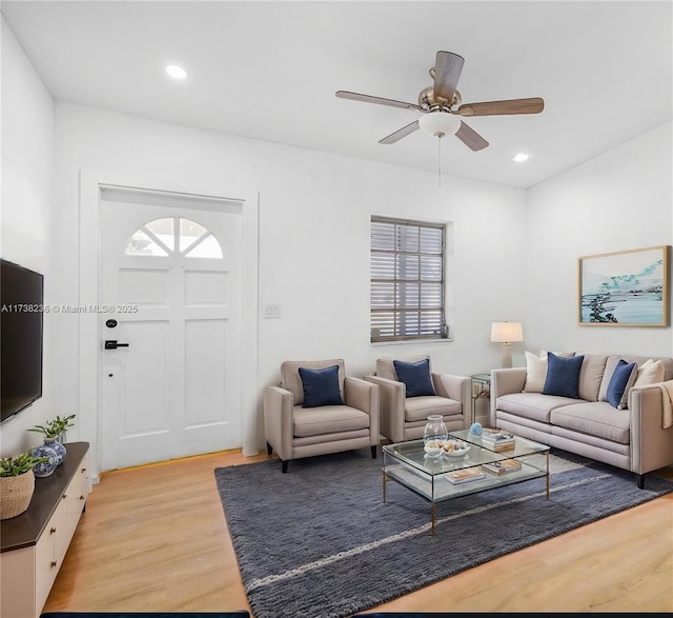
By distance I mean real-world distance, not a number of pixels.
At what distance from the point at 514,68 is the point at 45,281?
3.57 meters

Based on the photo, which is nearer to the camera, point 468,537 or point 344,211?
point 468,537

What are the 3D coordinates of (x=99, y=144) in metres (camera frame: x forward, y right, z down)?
(3.16, -1.81, -1.25)

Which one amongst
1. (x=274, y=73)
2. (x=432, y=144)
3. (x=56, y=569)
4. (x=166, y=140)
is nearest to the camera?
(x=56, y=569)

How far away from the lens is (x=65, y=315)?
3.04 m

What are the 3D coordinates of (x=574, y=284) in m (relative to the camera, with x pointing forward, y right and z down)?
(4.58, 2.63, -0.27)

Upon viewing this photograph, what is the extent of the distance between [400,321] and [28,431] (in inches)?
132

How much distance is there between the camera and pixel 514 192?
5.13m

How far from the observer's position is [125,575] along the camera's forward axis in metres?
2.00

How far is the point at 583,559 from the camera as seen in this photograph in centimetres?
211

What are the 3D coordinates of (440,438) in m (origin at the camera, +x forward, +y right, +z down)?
(2.68, 0.67, 0.84)

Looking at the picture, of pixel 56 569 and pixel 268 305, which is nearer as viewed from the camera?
pixel 56 569

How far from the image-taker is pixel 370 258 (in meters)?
4.34

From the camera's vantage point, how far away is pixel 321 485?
2971mm

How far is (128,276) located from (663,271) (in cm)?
468

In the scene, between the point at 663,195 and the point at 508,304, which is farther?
the point at 508,304

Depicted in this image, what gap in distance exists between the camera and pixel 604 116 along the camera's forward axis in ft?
11.9

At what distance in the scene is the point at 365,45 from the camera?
2.60m

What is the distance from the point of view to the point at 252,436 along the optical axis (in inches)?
143

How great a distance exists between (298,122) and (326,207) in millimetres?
839

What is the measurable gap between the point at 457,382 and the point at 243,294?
2166mm

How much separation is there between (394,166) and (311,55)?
6.21 feet

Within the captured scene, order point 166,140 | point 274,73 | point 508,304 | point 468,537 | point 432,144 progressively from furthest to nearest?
point 508,304 > point 432,144 > point 166,140 > point 274,73 > point 468,537
